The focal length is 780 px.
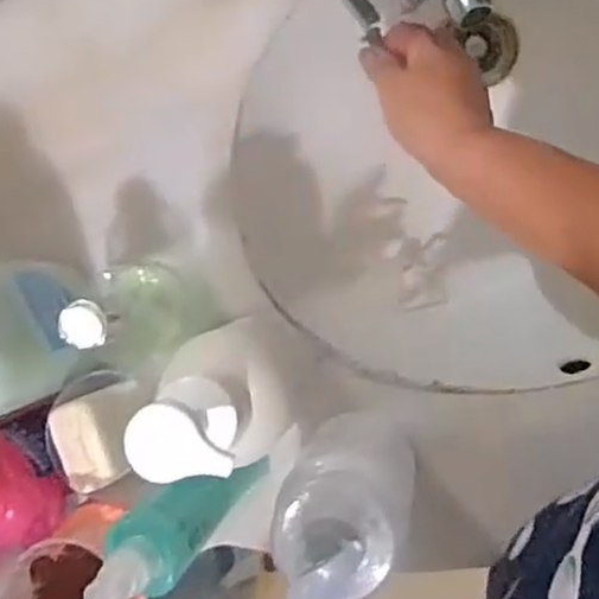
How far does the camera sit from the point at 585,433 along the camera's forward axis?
1.698 ft

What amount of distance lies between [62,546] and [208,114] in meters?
0.292

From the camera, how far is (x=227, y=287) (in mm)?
560

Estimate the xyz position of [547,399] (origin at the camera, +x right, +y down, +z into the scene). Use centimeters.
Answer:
(16.9, 6.6, 52.8)

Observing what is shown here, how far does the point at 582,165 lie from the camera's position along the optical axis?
404 mm

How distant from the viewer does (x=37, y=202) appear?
580mm

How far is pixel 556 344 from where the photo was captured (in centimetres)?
57.9

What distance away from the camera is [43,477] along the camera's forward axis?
495 mm

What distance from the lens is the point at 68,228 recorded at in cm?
57.3

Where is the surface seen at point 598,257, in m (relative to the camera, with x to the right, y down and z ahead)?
(0.153, -0.022, 0.387)

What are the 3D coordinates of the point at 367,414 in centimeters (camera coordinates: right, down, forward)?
(4.8, 7.7, 54.4)

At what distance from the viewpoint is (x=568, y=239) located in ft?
1.309

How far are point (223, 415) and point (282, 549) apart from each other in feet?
0.258

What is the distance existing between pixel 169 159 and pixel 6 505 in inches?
9.65

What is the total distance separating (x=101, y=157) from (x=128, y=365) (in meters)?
0.158

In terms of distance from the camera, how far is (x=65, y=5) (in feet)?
1.885
